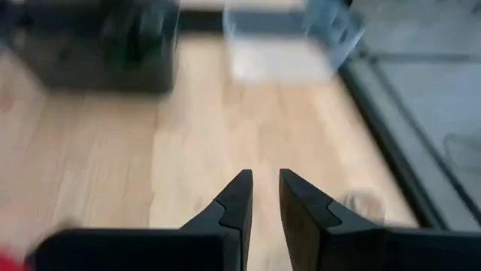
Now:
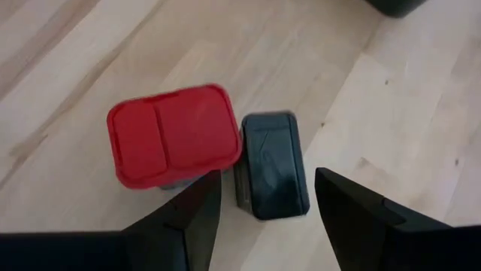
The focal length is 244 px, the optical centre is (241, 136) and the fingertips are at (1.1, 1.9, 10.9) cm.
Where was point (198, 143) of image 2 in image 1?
out of view
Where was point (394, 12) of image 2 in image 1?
[164, 88]
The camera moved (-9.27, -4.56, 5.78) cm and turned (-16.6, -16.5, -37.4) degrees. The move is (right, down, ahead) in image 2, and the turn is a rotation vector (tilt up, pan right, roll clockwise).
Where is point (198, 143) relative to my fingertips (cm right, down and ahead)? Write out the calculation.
Match in image 1: out of view, so can't triangulate
Depth ≈ 12.7 cm
Right of the camera = (x - centre x) * depth / focal length = (198 - 241) * 12.7 / 244 = -2.2 cm
Down from the camera = (y - centre y) * depth / focal length = (143 - 136) * 12.7 / 244 = 0.4 cm
Offset = (right, down, depth) - fingertips = (-2.2, 0.4, 12.7) - (1.1, 1.9, 10.9) = (-3.3, -1.5, 1.8) cm
Between the fingers? no
